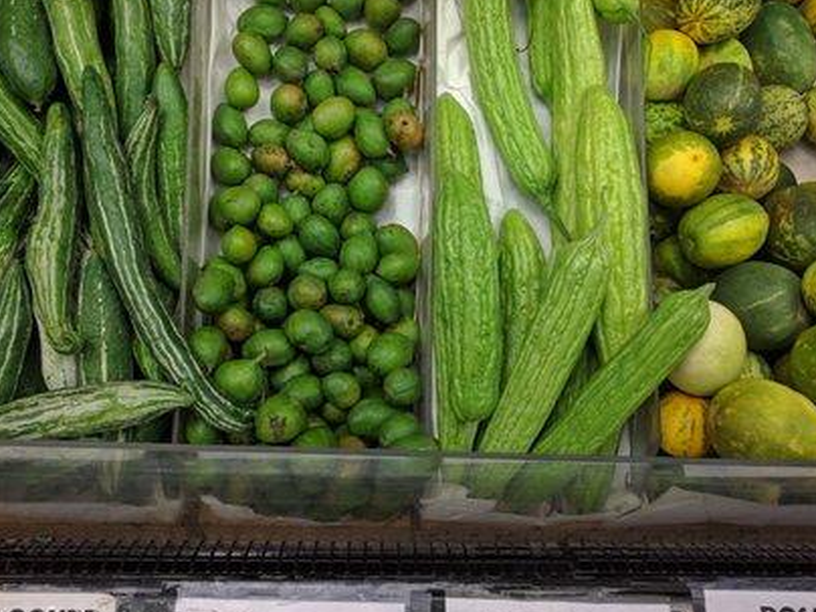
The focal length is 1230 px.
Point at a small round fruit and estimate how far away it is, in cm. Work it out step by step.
Position in the image: (714, 356)
Edges: (691, 392), (734, 314)
Apparent size = sqrt((734 - 691)^2 + (392 - 314)^2) = 89 px
Real size: about 7.8 cm
Depth = focal length * real size / apparent size = 1230 * 7.8 / 89 = 107.8 cm
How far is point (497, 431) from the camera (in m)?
1.04
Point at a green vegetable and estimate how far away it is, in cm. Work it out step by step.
Position in the image: (132, 259)
Edges: (87, 73), (221, 429)
Apparent size = sqrt((221 - 87)^2 + (429 - 73)^2) = 380 px
Real size: about 32.8 cm
Depth = focal length * real size / apparent size = 1230 * 32.8 / 380 = 106.2 cm
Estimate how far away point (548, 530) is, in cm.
87.1
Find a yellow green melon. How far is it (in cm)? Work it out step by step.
Position in the image: (681, 168)
Edges: (659, 202), (701, 136)
Apparent size = sqrt((701 - 659)^2 + (202 - 136)^2) = 78 px
Real size: about 7.2 cm
Depth = focal length * real size / apparent size = 1230 * 7.2 / 78 = 113.5 cm
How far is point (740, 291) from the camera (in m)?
1.11
